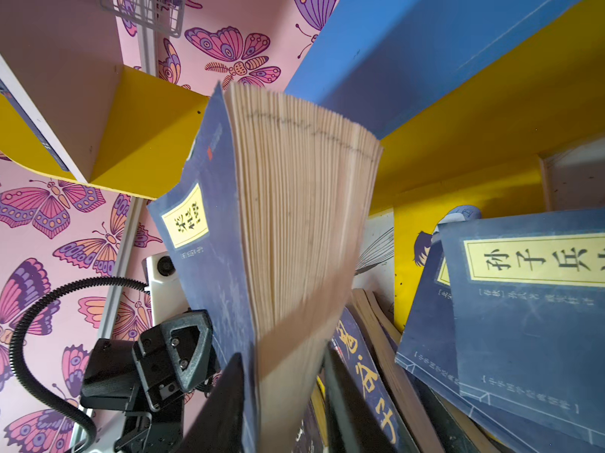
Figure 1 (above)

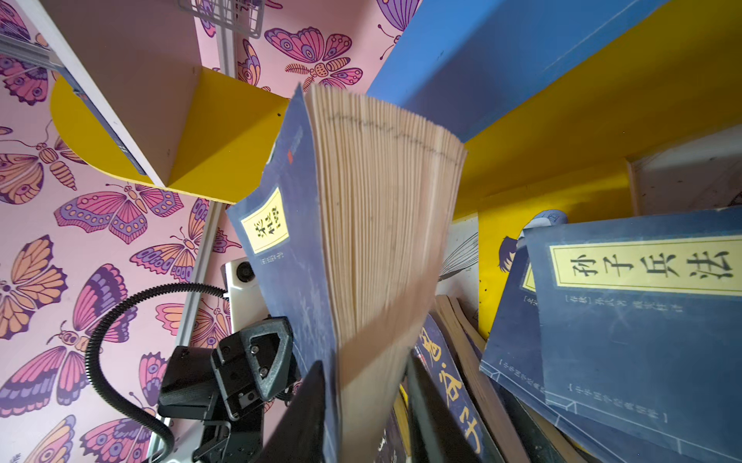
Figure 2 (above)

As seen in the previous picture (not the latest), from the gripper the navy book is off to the right.
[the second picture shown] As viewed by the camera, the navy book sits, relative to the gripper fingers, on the right.
